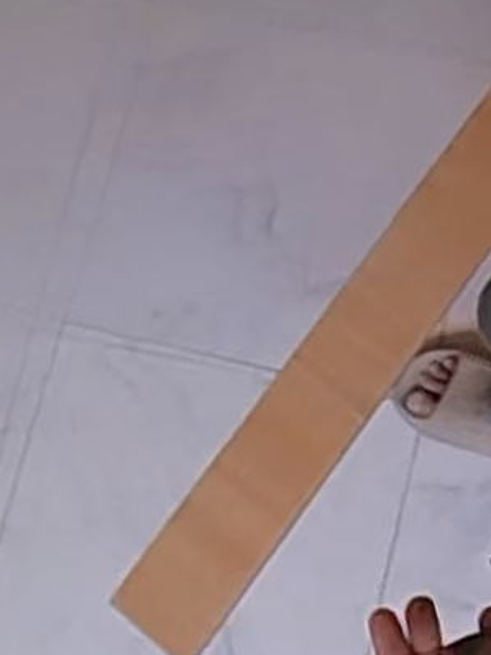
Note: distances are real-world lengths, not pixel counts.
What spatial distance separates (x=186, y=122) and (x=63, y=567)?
0.642m

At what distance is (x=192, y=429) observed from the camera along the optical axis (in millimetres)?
1590

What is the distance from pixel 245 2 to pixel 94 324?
0.526 m

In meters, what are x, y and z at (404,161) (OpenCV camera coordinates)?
(0.227, -0.237, 1.664)

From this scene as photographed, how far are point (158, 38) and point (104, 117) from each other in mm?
142

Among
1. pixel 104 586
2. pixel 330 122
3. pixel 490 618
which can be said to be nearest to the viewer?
pixel 490 618

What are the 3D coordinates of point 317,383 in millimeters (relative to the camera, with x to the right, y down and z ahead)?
(40, 31, 647)

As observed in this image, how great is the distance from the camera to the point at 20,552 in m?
1.535

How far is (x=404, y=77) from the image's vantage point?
5.531 ft

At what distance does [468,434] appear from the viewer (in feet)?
4.897

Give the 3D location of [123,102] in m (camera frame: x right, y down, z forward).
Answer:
(-0.171, -0.323, 1.722)

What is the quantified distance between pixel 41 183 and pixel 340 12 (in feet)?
1.623

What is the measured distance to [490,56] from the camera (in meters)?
1.669

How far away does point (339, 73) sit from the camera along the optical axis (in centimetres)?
170.3

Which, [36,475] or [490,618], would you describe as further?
[36,475]

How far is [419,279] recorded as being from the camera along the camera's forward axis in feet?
2.093

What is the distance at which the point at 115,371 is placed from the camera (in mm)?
1598

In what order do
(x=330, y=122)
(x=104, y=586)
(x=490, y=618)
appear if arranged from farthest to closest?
(x=330, y=122) > (x=104, y=586) > (x=490, y=618)

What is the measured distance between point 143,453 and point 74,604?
0.681ft

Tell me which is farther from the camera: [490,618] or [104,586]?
[104,586]

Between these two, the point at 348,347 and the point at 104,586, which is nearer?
the point at 348,347

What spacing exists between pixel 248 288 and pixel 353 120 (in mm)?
291

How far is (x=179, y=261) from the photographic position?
165.4cm
